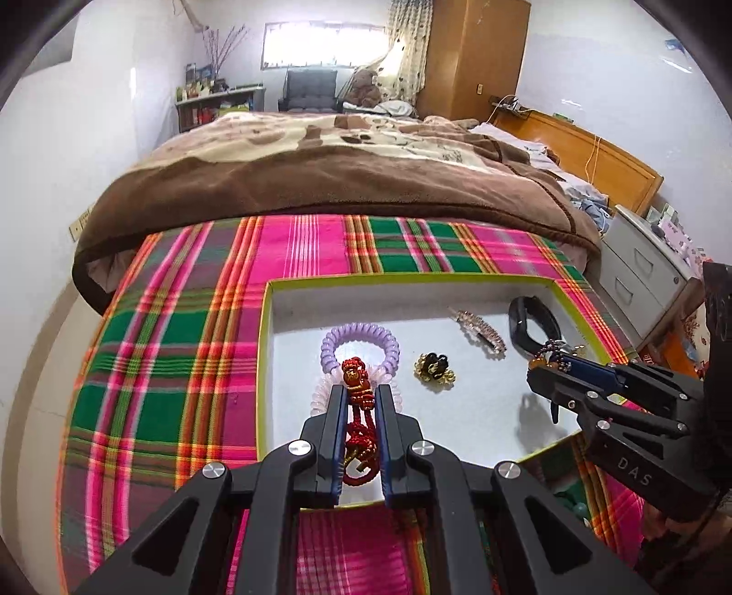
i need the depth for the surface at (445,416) ~17.0 centimetres
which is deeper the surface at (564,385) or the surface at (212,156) The surface at (212,156)
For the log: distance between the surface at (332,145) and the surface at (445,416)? ~78.5 centimetres
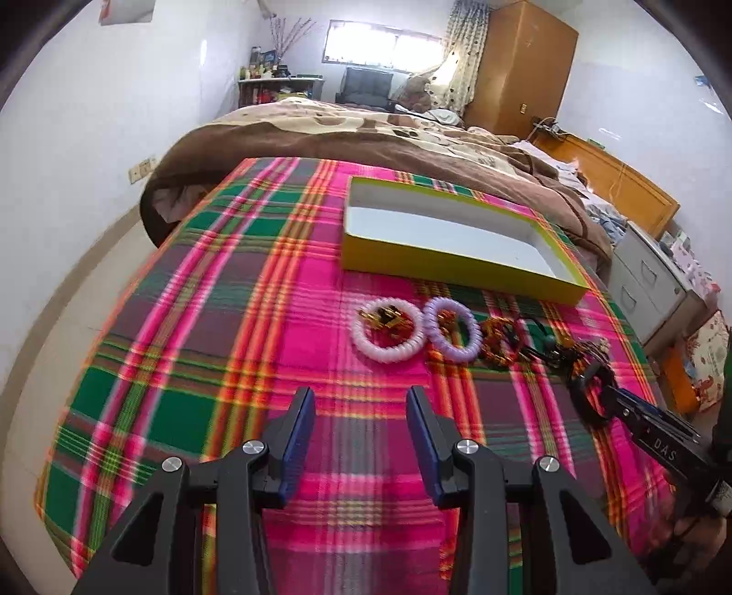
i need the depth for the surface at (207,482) ~6.2 centimetres
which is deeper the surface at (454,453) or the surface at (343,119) The surface at (343,119)
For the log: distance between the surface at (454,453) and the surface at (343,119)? ~116.7 centimetres
